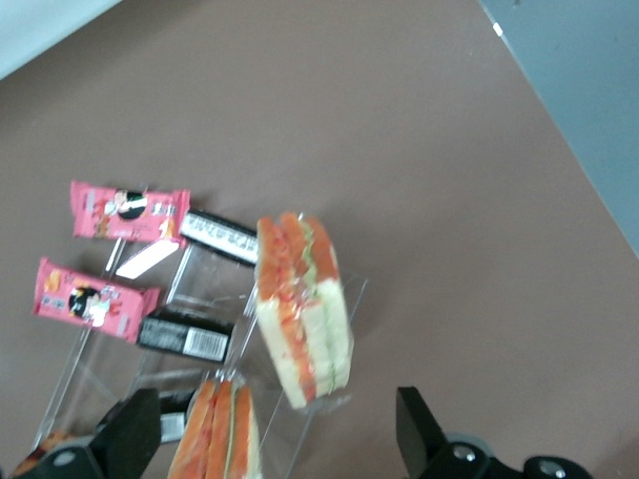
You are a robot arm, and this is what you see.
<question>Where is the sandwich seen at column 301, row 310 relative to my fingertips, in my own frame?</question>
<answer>Right: 0.6 cm; up: 1.2 cm; forward: 7.3 cm</answer>
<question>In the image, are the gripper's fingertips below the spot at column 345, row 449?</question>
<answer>No</answer>
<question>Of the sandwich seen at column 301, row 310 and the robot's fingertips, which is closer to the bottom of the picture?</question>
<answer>The robot's fingertips</answer>
